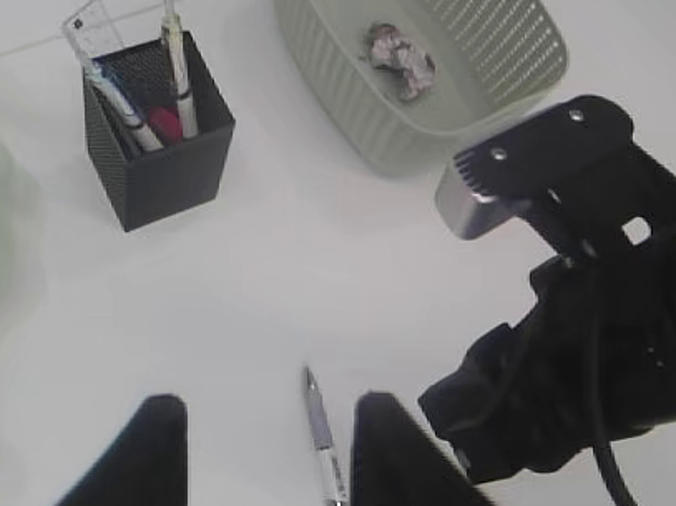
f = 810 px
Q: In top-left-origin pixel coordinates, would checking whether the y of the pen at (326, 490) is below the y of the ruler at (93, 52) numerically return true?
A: No.
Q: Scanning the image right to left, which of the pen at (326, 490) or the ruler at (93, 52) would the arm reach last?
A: The ruler.
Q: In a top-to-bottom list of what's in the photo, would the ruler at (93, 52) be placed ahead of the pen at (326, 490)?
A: Yes.
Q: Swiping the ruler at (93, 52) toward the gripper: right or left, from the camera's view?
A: Right.
